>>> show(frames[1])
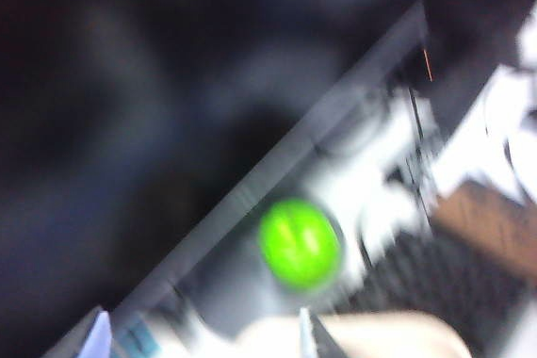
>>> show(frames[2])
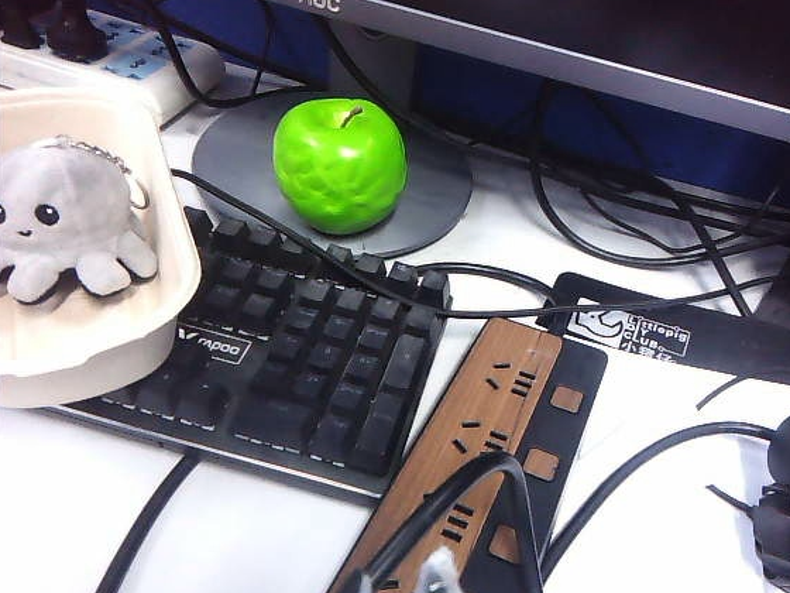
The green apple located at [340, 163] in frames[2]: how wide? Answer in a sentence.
In reality, the green apple located at [340, 163] in frames[2] is 7.9 cm wide.

